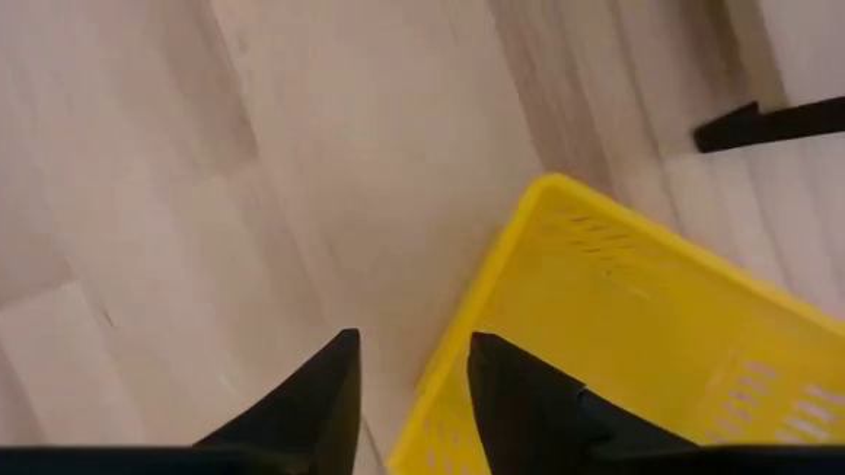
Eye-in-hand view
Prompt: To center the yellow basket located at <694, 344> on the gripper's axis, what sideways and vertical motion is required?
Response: Shift 5.3 inches to the right and 2.1 inches down.

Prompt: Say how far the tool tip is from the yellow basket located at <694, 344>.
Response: It measures 6.7 inches.

